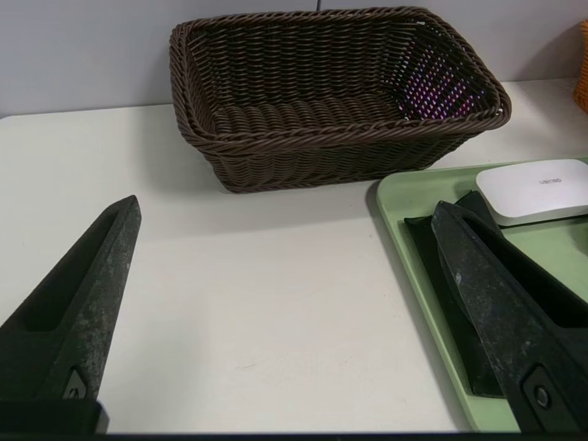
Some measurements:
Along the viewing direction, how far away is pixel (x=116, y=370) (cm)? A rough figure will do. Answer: I'd say 29 centimeters.
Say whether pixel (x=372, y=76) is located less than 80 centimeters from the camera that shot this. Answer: yes
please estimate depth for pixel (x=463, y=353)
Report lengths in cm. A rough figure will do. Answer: Around 31 centimeters.
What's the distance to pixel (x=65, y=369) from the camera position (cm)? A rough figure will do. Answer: Pixel (x=65, y=369) sits about 7 centimeters away.
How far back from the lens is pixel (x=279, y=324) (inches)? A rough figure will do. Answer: About 13 inches from the camera.
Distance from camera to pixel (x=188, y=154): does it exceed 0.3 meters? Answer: yes
